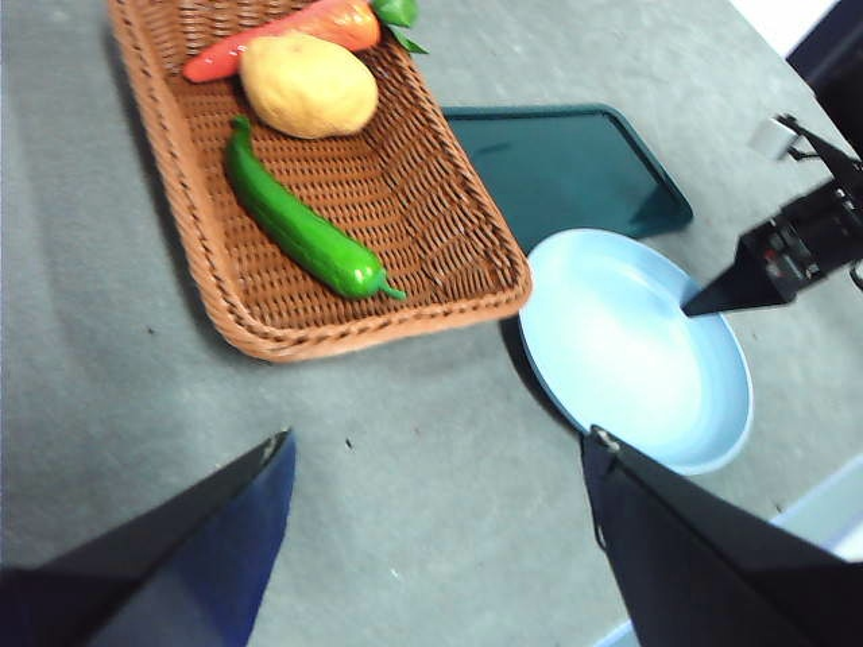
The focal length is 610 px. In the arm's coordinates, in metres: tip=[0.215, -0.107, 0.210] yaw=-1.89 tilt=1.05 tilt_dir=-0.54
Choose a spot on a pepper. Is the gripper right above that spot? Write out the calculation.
Pepper: pixel (300, 229)
Going straight down, the gripper lands at: (288, 631)
Error right in the picture: about -0.031 m
Error up in the picture: about 0.202 m
Picture right, in the arm's axes = (cos(yaw), sin(yaw)) = (cos(-1.89), sin(-1.89)) = (-0.314, -0.949)
Picture up, in the arm's axes = (-sin(yaw), cos(yaw)) = (0.949, -0.314)
Move = error right * picture right + error up * picture up = -0.031 * (-0.314, -0.949) + 0.202 * (0.949, -0.314) = (0.201, -0.034) m
New position = tip + move = (0.215, -0.107) + (0.201, -0.034) = (0.416, -0.141) m
Length of the move = sqrt(0.201^2 + (-0.034)^2) = 0.204 m
Lined up (within 0.02 m)? 0.204 >= 0.02, so no
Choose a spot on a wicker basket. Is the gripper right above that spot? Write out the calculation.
Wicker basket: pixel (465, 217)
Going straight down, the gripper lands at: (288, 631)
Error right in the picture: about 0.075 m
Error up in the picture: about 0.248 m
Picture right, in the arm's axes = (cos(yaw), sin(yaw)) = (cos(-1.89), sin(-1.89)) = (-0.314, -0.949)
Picture up, in the arm's axes = (-sin(yaw), cos(yaw)) = (0.949, -0.314)
Move = error right * picture right + error up * picture up = 0.075 * (-0.314, -0.949) + 0.248 * (0.949, -0.314) = (0.212, -0.149) m
New position = tip + move = (0.215, -0.107) + (0.212, -0.149) = (0.427, -0.256) m
Length of the move = sqrt(0.212^2 + (-0.149)^2) = 0.259 m
Lined up (within 0.02 m)? 0.259 >= 0.02, so no
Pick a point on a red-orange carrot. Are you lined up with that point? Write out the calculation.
Red-orange carrot: pixel (333, 23)
Going straight down, the gripper lands at: (288, 631)
Error right in the picture: about -0.036 m (measured parallel to the ground, though from here the point appears right of the landing spot)
Error up in the picture: about 0.363 m
Picture right, in the arm's axes = (cos(yaw), sin(yaw)) = (cos(-1.89), sin(-1.89)) = (-0.314, -0.949)
Picture up, in the arm's axes = (-sin(yaw), cos(yaw)) = (0.949, -0.314)
Move = error right * picture right + error up * picture up = -0.036 * (-0.314, -0.949) + 0.363 * (0.949, -0.314) = (0.356, -0.080) m
New position = tip + move = (0.215, -0.107) + (0.356, -0.080) = (0.571, -0.187) m
Length of the move = sqrt(0.356^2 + (-0.080)^2) = 0.365 m
Lined up (within 0.02 m)? 0.365 >= 0.02, so no
